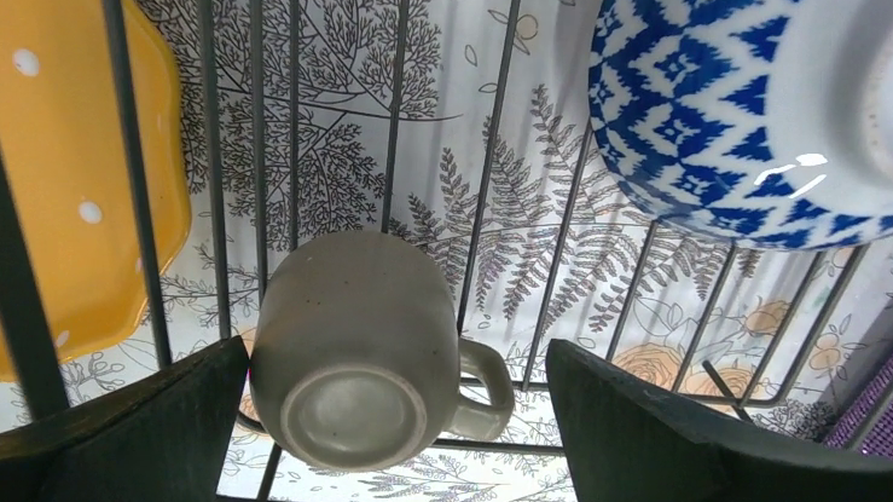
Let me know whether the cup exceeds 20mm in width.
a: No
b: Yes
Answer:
b
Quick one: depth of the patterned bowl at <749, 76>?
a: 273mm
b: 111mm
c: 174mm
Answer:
b
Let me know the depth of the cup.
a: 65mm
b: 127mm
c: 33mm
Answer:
b
